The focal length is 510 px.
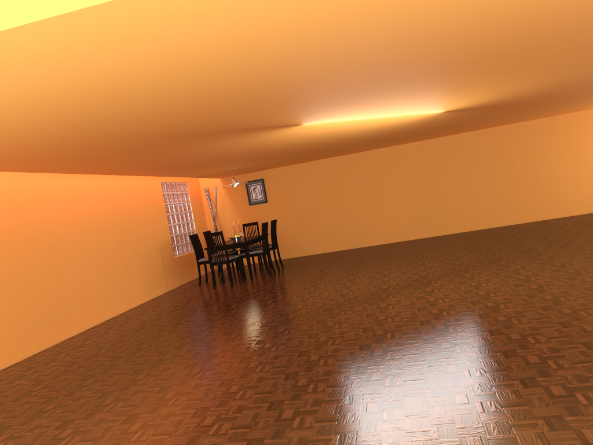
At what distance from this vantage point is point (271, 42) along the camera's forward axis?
2159mm

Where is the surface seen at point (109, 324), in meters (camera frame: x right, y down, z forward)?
(-2.15, 1.18, 5.93)

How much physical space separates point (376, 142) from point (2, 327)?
553 centimetres

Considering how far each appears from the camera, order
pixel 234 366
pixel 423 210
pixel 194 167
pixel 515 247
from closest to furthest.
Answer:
pixel 234 366, pixel 515 247, pixel 194 167, pixel 423 210

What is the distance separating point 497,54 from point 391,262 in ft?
13.6

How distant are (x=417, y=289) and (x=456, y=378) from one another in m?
2.35

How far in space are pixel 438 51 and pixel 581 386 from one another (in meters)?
1.82

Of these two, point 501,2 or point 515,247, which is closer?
point 501,2

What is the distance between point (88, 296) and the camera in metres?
5.98

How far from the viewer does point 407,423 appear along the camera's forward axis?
7.36 ft

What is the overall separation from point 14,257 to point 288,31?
13.5 ft

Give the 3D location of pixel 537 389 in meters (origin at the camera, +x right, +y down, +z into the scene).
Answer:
(1.10, 0.77, 2.35)

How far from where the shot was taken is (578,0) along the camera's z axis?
232 cm

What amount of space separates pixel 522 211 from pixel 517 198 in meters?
0.24

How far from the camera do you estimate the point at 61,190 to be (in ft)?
19.0

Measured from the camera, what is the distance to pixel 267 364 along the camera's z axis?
3.41 meters

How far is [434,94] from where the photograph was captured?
13.9ft

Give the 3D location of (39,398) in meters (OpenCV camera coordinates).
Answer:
(-1.76, 1.21, 3.53)

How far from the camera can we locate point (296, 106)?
12.3 ft

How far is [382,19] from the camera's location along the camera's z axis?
211 cm

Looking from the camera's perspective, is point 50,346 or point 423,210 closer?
point 50,346

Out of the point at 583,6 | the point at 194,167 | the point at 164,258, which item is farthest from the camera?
the point at 164,258

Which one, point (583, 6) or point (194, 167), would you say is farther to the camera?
point (194, 167)
